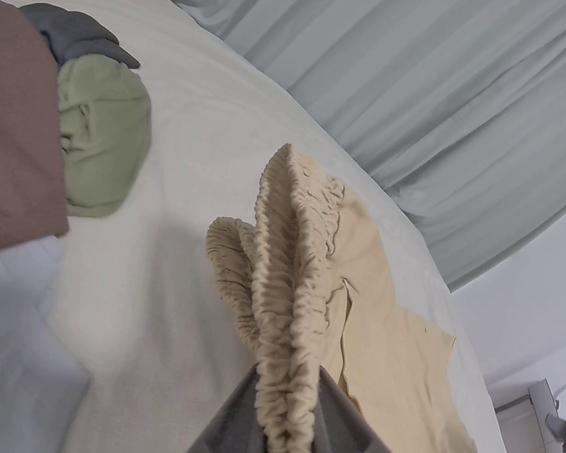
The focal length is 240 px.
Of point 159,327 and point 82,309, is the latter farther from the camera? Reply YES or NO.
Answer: NO
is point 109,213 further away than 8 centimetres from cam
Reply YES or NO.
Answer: YES
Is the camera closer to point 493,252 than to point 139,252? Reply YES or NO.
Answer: NO
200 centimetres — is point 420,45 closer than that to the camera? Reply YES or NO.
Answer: YES
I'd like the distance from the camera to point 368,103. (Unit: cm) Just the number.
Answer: 100.2
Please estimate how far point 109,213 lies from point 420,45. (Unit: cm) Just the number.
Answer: 124.9
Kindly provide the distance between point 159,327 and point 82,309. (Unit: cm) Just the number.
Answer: 4.2
